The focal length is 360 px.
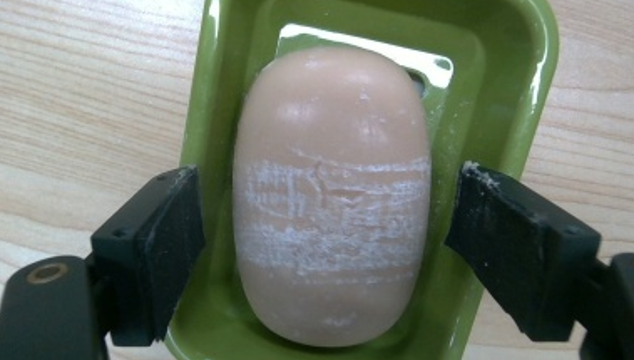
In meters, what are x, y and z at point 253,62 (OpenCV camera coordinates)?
(-0.020, -0.038, 0.116)

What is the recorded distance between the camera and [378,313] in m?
0.088

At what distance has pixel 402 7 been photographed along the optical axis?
113mm

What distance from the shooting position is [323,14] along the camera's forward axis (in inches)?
4.59

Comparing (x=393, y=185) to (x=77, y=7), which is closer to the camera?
(x=393, y=185)

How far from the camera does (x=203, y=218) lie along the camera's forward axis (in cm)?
9.5

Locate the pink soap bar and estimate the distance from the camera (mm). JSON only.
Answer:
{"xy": [333, 195], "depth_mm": 81}

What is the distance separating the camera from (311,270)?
84 mm

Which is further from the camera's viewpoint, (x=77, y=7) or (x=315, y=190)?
(x=77, y=7)

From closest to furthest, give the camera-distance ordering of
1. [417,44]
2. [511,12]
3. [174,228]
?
[174,228] < [511,12] < [417,44]

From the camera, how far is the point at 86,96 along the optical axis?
0.428ft

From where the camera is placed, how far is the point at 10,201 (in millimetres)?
137

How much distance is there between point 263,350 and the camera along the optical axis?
0.369ft

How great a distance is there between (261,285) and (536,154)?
0.112 metres

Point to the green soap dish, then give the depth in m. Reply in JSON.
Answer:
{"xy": [506, 52], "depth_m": 0.107}

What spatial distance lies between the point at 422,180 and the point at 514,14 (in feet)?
0.180

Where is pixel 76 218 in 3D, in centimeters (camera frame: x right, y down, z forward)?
(-9.3, 1.5, 13.8)

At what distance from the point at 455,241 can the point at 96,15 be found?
140mm
